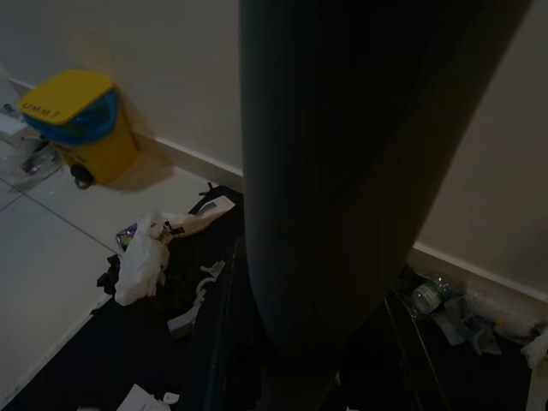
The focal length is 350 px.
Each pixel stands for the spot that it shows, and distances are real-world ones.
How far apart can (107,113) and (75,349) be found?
495mm

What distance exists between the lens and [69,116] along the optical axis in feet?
2.399

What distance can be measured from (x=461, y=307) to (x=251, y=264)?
61.2cm

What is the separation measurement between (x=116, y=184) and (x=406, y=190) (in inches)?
35.45

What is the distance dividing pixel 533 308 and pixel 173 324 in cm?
57.8

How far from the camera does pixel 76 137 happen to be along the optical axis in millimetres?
759

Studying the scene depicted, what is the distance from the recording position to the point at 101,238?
0.752 meters

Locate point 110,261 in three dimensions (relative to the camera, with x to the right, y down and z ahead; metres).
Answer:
(-0.309, 0.104, 0.637)

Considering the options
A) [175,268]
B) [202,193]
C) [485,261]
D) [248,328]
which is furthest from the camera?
[202,193]

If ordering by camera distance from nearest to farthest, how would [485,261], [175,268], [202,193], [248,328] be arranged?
[248,328], [485,261], [175,268], [202,193]

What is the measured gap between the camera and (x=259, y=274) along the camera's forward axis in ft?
0.197

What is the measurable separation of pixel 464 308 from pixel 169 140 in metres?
0.703

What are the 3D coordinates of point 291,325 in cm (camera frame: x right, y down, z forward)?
(0.3, 2.2, 6.2)

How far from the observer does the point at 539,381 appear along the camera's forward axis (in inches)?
20.04

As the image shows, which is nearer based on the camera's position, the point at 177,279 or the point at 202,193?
the point at 177,279

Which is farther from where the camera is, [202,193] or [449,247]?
[202,193]

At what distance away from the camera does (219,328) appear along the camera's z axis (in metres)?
0.062

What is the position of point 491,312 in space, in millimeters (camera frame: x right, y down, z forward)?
(347, 171, 545)

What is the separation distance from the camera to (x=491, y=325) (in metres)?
0.547

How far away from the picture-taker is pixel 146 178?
0.849 meters

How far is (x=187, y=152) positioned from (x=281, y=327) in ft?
2.567

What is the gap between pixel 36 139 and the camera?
0.909 m
